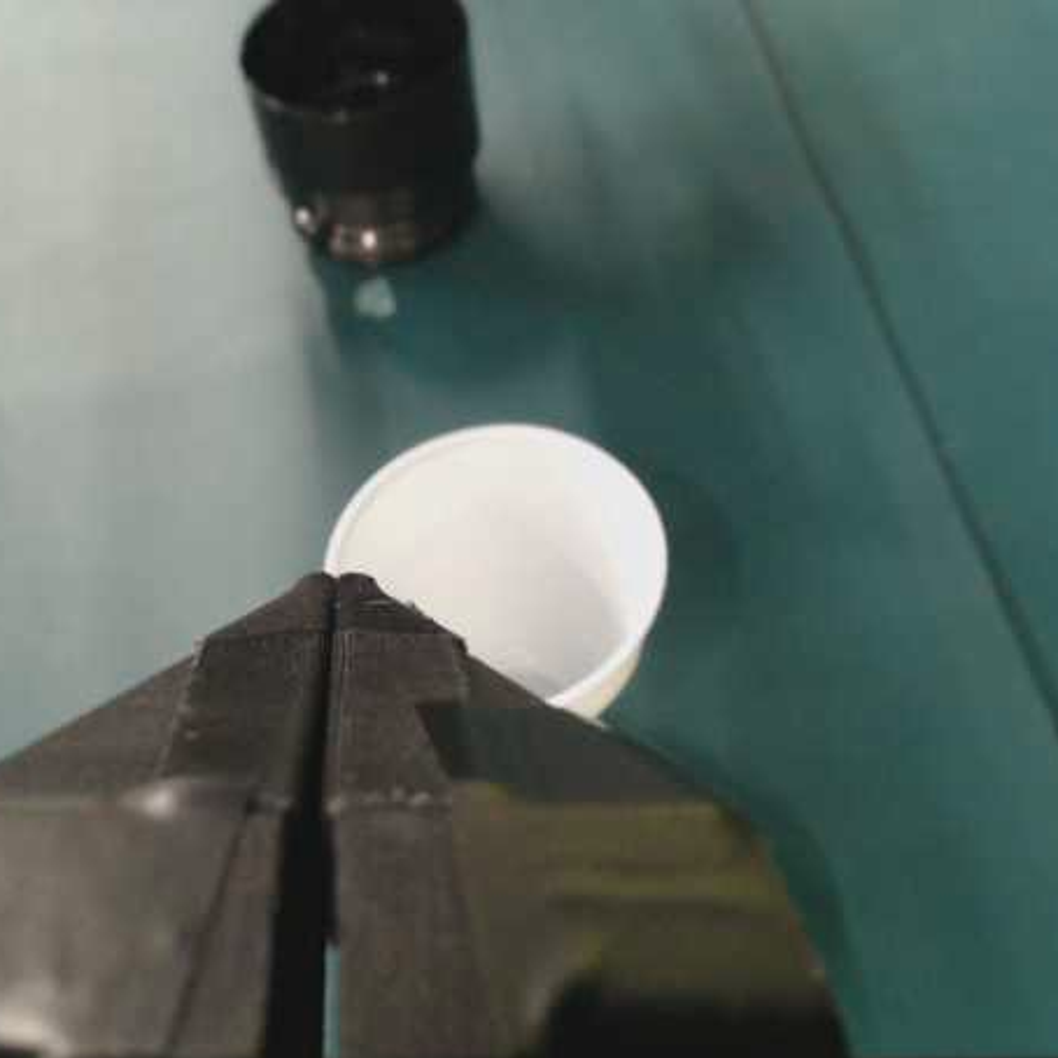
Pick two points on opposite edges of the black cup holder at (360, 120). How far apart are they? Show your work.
Real span: about 7.1 cm
Edges: (262, 133), (478, 133)
Span in pixels = 478 - 262 = 216 px
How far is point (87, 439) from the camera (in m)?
0.47
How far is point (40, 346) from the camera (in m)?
0.50
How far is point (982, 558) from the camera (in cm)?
39.5
